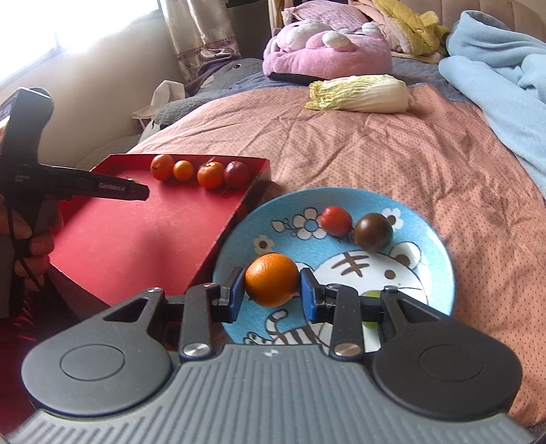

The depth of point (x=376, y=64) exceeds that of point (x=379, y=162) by 7 in.
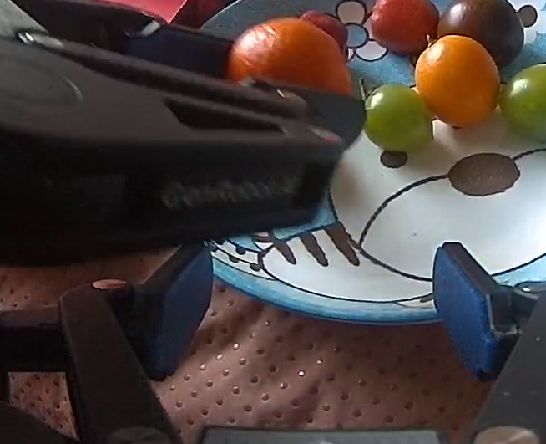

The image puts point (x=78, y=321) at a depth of 3 in.
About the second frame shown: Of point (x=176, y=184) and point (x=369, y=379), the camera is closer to point (x=176, y=184).
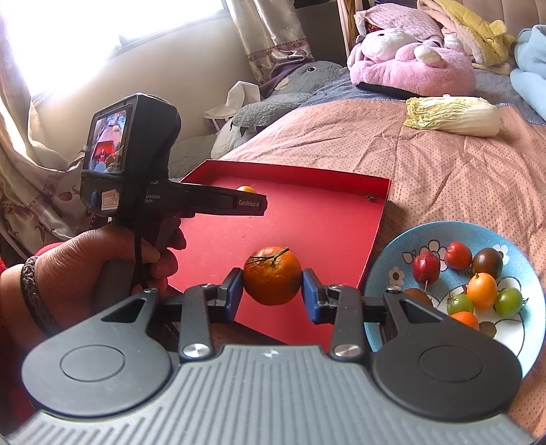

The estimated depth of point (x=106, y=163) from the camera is 5 in.
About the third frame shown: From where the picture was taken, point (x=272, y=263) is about 5 in away.
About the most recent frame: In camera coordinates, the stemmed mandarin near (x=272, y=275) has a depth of 5 in.
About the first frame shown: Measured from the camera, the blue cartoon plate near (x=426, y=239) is 8 in away.
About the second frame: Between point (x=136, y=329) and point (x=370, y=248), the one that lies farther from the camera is point (x=370, y=248).
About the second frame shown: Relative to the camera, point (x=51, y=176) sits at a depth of 3 in.
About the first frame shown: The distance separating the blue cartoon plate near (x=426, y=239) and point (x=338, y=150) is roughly 8 in.
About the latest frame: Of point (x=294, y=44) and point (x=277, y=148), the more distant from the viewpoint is point (x=294, y=44).
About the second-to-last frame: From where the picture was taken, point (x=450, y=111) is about 9 in away.
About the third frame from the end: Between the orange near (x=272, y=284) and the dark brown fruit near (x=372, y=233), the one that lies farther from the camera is the dark brown fruit.
